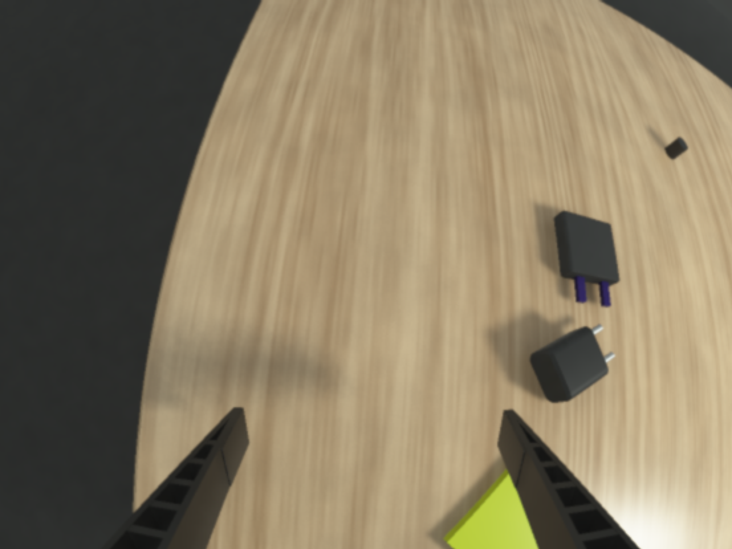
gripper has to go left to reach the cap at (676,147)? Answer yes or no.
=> no
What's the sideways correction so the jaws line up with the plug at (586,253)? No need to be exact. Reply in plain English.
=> Measured sideways from the fingers, the position of the plug at (586,253) is 14 cm to the right.
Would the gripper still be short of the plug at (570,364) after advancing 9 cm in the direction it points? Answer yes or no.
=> no
